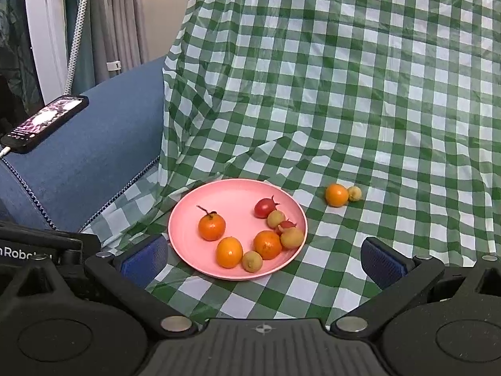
> Turn this picture upside down. Is the orange fruit seen at (266, 243) then on the left or right of the small yellow fruit seen at (355, 192)?
right
> A tight bounding box around the orange fruit seen at (266, 243) must grow to also include the small yellow fruit seen at (355, 192). Which side edge has to be pushed outward, the left or right one?
right
